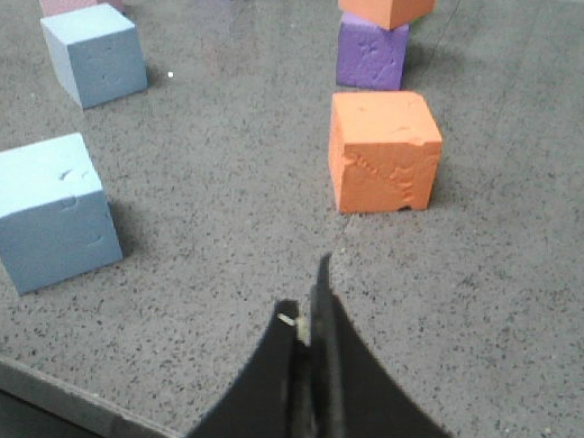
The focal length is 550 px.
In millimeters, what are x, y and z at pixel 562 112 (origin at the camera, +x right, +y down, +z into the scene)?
(234, -92, 476)

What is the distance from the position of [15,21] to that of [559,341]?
1.965 ft

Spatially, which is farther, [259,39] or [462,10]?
[462,10]

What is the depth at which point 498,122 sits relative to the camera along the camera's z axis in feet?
1.523

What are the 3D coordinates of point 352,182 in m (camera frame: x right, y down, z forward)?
(0.039, -0.024, 0.360)

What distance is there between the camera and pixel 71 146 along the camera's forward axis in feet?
1.094

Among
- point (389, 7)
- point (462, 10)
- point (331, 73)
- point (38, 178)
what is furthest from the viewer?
point (462, 10)

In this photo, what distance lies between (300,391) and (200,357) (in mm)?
224

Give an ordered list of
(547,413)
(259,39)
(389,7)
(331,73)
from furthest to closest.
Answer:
(259,39) → (331,73) → (389,7) → (547,413)

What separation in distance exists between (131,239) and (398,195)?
0.178 metres

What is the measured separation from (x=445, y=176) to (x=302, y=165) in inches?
4.21

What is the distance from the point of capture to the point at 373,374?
8.4cm

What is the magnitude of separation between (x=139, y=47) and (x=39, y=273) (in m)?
0.230

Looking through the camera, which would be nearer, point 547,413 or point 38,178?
point 547,413

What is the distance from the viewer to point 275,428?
7.2cm

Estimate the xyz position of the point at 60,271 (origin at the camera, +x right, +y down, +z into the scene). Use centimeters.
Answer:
(-13.6, 3.0, 33.0)

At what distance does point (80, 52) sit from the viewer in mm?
441

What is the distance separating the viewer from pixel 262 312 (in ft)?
1.050

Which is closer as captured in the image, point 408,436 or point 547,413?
point 408,436

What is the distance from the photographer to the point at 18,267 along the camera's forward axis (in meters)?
0.315

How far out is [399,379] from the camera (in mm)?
291

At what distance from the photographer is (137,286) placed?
334 millimetres

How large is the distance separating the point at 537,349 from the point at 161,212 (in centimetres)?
24.6
